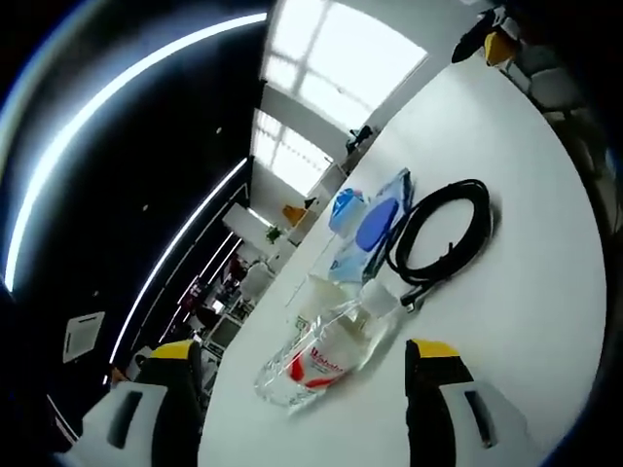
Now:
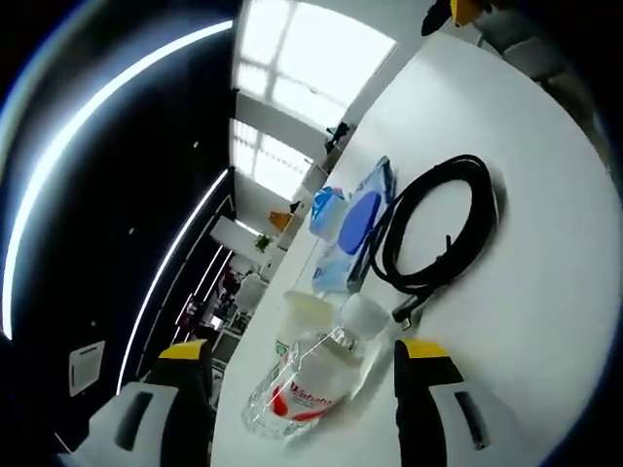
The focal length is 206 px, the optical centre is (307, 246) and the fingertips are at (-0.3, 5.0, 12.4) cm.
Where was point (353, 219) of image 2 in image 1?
[371, 220]
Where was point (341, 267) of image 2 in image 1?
[357, 261]
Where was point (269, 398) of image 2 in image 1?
[287, 362]
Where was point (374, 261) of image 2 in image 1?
[388, 256]
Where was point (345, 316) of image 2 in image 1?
[362, 295]
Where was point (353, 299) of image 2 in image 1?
[370, 283]
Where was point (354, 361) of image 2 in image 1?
[364, 338]
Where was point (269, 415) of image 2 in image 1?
[283, 381]
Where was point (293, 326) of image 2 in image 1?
[315, 303]
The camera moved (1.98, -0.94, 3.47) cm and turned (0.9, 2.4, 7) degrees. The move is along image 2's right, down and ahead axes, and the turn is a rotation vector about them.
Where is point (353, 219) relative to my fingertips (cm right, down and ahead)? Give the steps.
Match in image 1: (371, 220)
Lens distortion: small
Corrected for the turn = (371, 220) rotated by (-0.9, -2.4, -7) degrees = (358, 217)
Shift in x = 358 - 353 = 5 px, too small to triangulate
Depth by eye ≈ 32.3 cm
Right of the camera ≈ 7.5 cm
Down from the camera ≈ -4.4 cm
Offset = (right, down, depth) - fingertips = (7.5, -4.4, 32.3) - (-0.3, 5.0, 12.4) = (7.8, -9.4, 19.9) cm
Between the fingers? no
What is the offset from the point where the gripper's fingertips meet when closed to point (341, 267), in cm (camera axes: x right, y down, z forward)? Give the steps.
Match in image 1: (357, 261)
Lens distortion: too large to triangulate
Depth by eye ≈ 26.7 cm
Right of the camera = (x - centre x) · depth / focal length = (341 - 307) · 26.7 / 206 = 4.4 cm
Down from the camera = (y - centre y) · depth / focal length = (267 - 246) · 26.7 / 206 = 2.7 cm
Offset = (right, down, depth) - fingertips = (4.4, 2.7, 26.7) - (-0.3, 5.0, 12.4) = (4.7, -2.3, 14.3) cm
Between the fingers? no
